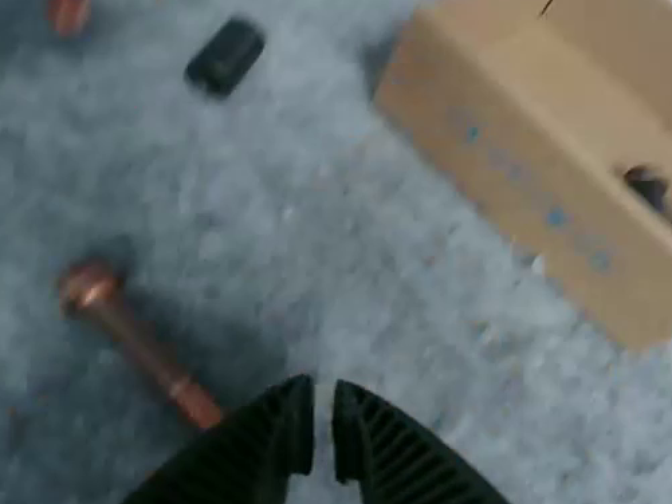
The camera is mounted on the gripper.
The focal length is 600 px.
**Question:** Is it pixel (188, 12) or pixel (61, 219) that's farther from the camera? Tell me briefly.
**Answer:** Looking at pixel (188, 12) and pixel (61, 219), the one further back is pixel (188, 12).

**Question:** Estimate depth: pixel (35, 30). Tell me briefly.
**Answer:** The depth of pixel (35, 30) is 8.7 in.

**Question:** Looking at this photo, what's the depth of pixel (126, 457)? Tell me briefly.
**Answer:** In this image, the depth of pixel (126, 457) is roughly 6.2 in.

**Question:** Determine whether pixel (486, 377) is located at a distance greater than 20 in from the camera.
**Answer:** No.

**Question:** Quick one: depth of pixel (220, 215)? Tell me briefly.
**Answer:** Measured from the camera, pixel (220, 215) is 8.0 in away.

